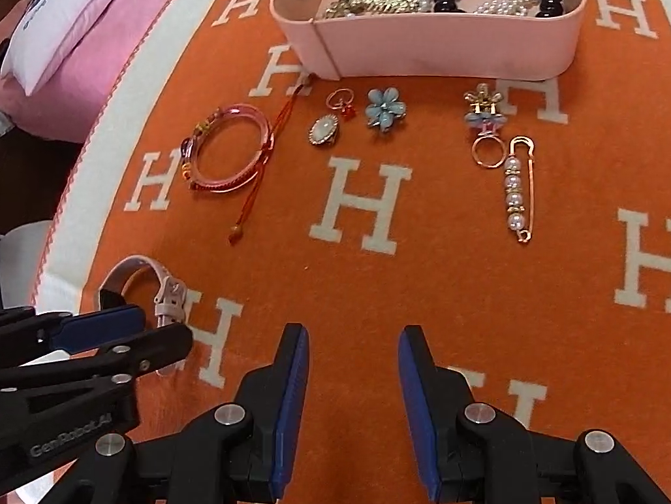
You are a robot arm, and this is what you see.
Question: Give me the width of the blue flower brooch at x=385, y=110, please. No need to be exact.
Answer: The blue flower brooch at x=385, y=110 is roughly 2 centimeters across.

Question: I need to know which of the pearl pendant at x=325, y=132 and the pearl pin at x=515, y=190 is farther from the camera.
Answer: Of the two, the pearl pendant at x=325, y=132 and the pearl pin at x=515, y=190, the farther is the pearl pendant.

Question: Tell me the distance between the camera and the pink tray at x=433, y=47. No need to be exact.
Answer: The camera's distance to the pink tray at x=433, y=47 comes out to 19 centimeters.

